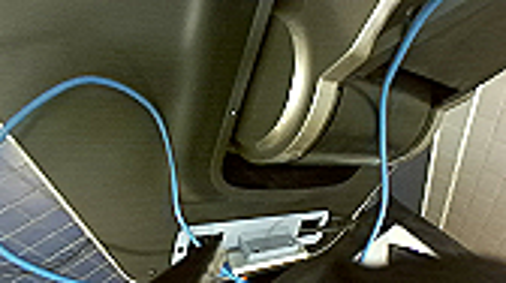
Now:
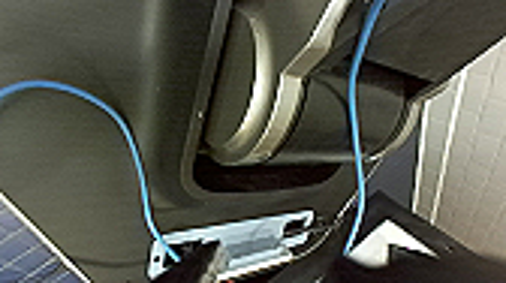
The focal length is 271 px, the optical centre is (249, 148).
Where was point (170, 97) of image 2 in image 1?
[204, 96]
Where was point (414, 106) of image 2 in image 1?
[437, 115]
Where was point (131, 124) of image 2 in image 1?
[166, 120]
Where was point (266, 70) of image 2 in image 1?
[304, 74]
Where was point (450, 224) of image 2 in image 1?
[459, 230]
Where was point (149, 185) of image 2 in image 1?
[179, 179]
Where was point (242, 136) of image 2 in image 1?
[275, 136]
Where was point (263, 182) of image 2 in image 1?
[284, 180]
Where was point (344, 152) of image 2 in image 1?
[371, 154]
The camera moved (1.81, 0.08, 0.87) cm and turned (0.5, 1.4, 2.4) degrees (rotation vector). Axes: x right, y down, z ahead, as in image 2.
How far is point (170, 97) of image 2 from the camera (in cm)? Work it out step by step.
In image 1: (204, 96)
Lens distortion: small
Without the rotation = (204, 96) rotated by (-0.5, -1.4, -2.4) degrees = (195, 100)
Disparity in x = 195 − 170 = 25 px
Pixels from centre = 195 − 249 = -54 px
Depth = (focal length × move right − pixels from centre × move ahead) ÷ disparity = (271 × 1.81 − (-54) × 0.87) ÷ 25 = (490.51 − (-46.98)) ÷ 25 = 537.49 ÷ 25 = 21.5 cm
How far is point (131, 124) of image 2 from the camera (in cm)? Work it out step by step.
In image 1: (166, 120)
Lens distortion: small
Without the rotation = (166, 120) rotated by (-0.5, -1.4, -2.4) degrees = (158, 126)
Disparity in x = 158 − 131 = 27 px
Pixels from centre = 158 − 249 = -91 px
Depth = (focal length × move right − pixels from centre × move ahead) ÷ disparity = (271 × 1.81 − (-91) × 0.87) ÷ 27 = (490.51 − (-79.17)) ÷ 27 = 569.68 ÷ 27 = 21.1 cm
